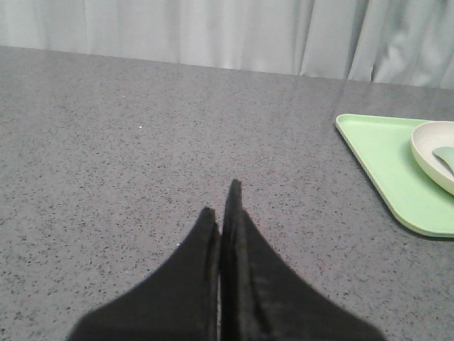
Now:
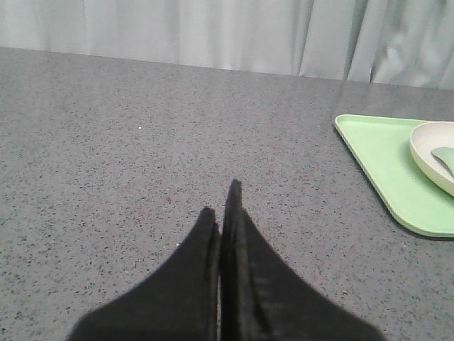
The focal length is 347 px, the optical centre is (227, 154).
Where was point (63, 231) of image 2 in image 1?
[63, 231]
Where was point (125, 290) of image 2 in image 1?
[125, 291]
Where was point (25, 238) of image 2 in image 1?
[24, 238]
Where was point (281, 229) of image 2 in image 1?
[282, 229]
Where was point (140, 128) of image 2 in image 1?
[140, 127]
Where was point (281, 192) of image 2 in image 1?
[282, 192]
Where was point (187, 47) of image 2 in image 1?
[188, 46]
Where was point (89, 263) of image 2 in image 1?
[89, 263]
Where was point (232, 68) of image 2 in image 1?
[232, 67]
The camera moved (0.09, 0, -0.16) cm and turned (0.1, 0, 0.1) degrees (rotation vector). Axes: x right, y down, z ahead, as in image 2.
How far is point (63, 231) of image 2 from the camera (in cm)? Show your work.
Match in image 1: (63, 231)
Lens distortion: small
Corrected for the turn = (63, 231) rotated by (-0.1, 0, -0.1) degrees = (63, 232)
Parallax in y = 232 - 231 = 1 px, too small to triangulate
Estimated depth ≈ 32.3 cm
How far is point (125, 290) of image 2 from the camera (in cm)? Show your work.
Match in image 1: (125, 291)
Lens distortion: small
Corrected for the turn = (125, 291) rotated by (-0.1, 0, -0.1) degrees = (125, 292)
Parallax in y = 292 - 290 = 2 px, too small to triangulate
Estimated depth ≈ 28.1 cm
